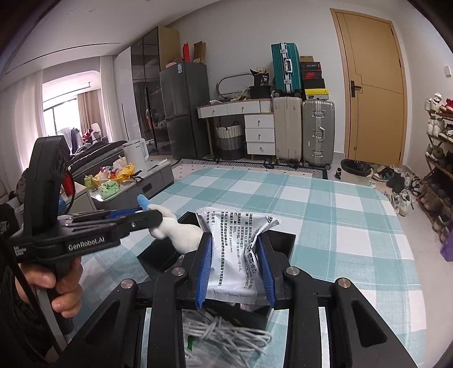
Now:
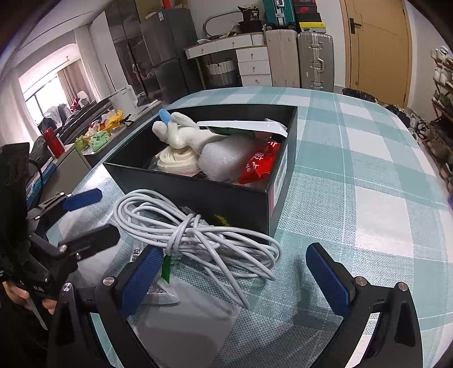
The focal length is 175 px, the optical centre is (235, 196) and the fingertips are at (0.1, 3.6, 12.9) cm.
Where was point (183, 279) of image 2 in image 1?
[202, 350]
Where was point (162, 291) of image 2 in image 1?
[189, 358]
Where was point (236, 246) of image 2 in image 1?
[244, 337]
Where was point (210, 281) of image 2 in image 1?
[222, 352]
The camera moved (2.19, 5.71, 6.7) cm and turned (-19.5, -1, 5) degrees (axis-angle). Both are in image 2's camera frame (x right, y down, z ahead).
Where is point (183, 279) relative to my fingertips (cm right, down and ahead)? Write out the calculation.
Match in image 1: (202, 350)
Lens distortion: significant, but it mostly cancels in the depth
Corrected for the turn = (202, 350) rotated by (19.5, 1, -5) degrees = (220, 268)
Disparity in x = 220 − 183 = 37 px
Pixels from centre = 220 − 235 = -15 px
Depth = (focal length × move right − pixels from centre × move ahead) ÷ disparity = (175 × 2.19 − (-15) × 6.7) ÷ 37 = (383.25 − (-100.5)) ÷ 37 = 483.75 ÷ 37 = 13.1 cm
Right of the camera ≈ -4.4 cm
Down from the camera ≈ 7.0 cm
From the fingertips = (right, down, depth) − fingertips = (-4.4, 7.0, 13.1) − (0.1, 3.6, 12.9) = (-4.5, 3.4, 0.2) cm
Would the fingertips close on that exact spot? no
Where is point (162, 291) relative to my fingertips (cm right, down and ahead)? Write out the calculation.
Match in image 1: (189, 358)
Lens distortion: significant, but it mostly cancels in the depth
Corrected for the turn = (189, 358) rotated by (19.5, 1, -5) degrees = (210, 273)
Disparity in x = 210 − 162 = 48 px
Pixels from centre = 210 − 235 = -25 px
Depth = (focal length × move right − pixels from centre × move ahead) ÷ disparity = (175 × 2.19 − (-25) × 6.7) ÷ 48 = (383.25 − (-167.5)) ÷ 48 = 550.75 ÷ 48 = 11.5 cm
Right of the camera ≈ -5.8 cm
Down from the camera ≈ 7.6 cm
From the fingertips = (right, down, depth) − fingertips = (-5.8, 7.6, 11.5) − (0.1, 3.6, 12.9) = (-5.9, 4.0, -1.4) cm
Would the fingertips close on that exact spot? no
